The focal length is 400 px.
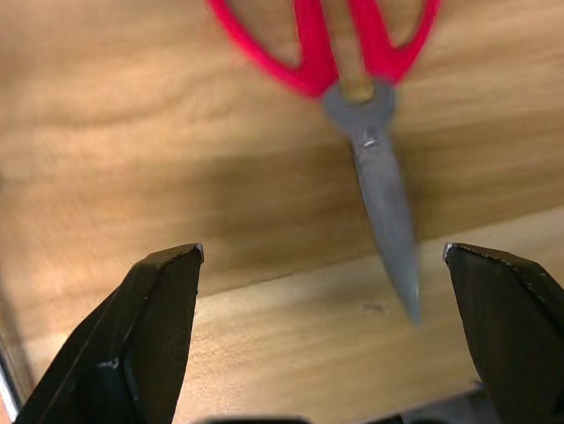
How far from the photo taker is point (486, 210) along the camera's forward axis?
145 mm

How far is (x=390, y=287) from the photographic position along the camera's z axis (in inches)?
5.62

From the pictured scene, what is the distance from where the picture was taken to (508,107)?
0.147m

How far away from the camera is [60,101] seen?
135 millimetres

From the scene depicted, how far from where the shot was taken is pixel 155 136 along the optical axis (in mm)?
136

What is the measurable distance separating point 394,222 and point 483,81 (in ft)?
0.212

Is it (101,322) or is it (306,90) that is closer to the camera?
(101,322)

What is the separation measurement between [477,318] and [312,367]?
0.072 meters

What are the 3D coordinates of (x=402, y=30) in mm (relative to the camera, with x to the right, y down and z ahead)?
(44, -66, 145)

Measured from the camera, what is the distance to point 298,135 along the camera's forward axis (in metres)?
0.139

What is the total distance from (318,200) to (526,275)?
7.4 cm

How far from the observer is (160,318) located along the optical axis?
0.073 meters

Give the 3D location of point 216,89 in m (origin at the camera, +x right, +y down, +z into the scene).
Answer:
(-0.022, -0.042, 0.139)

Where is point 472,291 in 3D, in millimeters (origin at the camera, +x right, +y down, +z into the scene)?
(44, 18, 90)

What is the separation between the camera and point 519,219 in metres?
0.146

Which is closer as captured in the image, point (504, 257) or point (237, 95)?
point (504, 257)

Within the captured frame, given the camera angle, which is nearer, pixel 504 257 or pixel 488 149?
pixel 504 257

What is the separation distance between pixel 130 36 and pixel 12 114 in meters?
0.047

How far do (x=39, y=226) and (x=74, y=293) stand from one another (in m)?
0.025

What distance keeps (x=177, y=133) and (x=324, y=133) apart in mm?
51

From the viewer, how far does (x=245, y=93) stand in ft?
0.459
